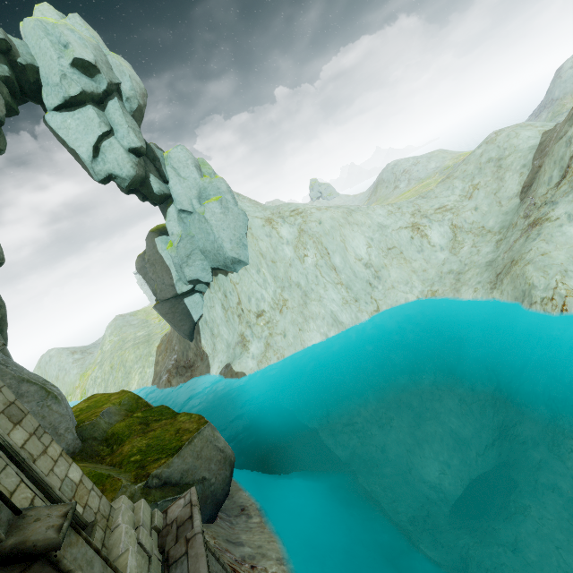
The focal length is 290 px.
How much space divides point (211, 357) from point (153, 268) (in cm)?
1046

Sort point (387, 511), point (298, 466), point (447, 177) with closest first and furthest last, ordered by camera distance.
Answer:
point (387, 511) → point (298, 466) → point (447, 177)

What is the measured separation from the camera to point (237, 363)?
81.0 ft

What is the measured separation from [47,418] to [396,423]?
18.5 metres

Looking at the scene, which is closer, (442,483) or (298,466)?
(442,483)

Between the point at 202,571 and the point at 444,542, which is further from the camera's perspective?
the point at 444,542

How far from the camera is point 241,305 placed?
2591cm

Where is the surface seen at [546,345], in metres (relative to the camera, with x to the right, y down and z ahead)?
(12.76, 2.88, 14.05)

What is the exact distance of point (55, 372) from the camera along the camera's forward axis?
50.8 meters

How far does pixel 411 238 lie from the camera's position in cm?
2281

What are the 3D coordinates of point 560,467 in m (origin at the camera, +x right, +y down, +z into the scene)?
(12.13, 8.04, 12.70)

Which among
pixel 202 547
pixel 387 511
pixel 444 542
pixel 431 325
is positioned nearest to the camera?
pixel 202 547

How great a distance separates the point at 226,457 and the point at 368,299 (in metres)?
15.8

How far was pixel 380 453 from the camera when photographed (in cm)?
1817

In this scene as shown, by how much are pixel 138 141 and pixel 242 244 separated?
10.7 metres

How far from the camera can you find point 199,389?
27844mm

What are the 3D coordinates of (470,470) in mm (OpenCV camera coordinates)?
(10787, 10787, 16797)

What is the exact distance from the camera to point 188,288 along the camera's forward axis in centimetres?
2755

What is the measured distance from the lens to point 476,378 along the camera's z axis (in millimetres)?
17172

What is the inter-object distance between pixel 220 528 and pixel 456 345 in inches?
658

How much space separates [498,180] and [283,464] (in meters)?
25.4

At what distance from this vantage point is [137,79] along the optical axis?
21453 mm

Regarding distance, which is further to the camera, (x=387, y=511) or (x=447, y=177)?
(x=447, y=177)
